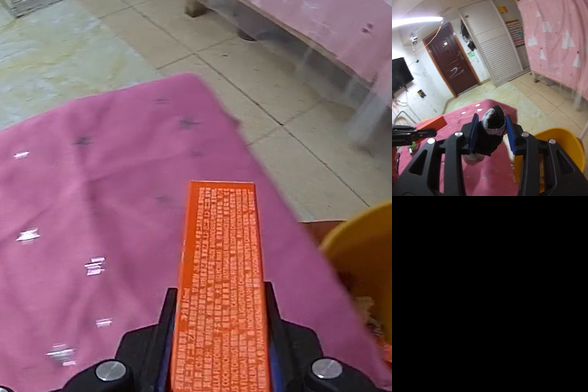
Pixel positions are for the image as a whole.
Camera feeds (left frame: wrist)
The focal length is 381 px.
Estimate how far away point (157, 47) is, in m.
1.477
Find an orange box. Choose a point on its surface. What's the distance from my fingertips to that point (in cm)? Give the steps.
Where the fingertips would meet: at (217, 303), depth ≈ 13.1 cm
Orange box: at (222, 314), depth ≈ 9.5 cm
Forward = object depth − fingertip depth = 9.5 − 13.1 = -3.6 cm
Right of the fingertips ≈ 0.1 cm
Down from the fingertips ≈ -0.7 cm
Total distance = √(forward² + right² + down²) = √((-3.6)² + 0.1² + (-0.7)²) = 3.7 cm
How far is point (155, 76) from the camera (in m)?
1.384
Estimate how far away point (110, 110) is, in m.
0.269
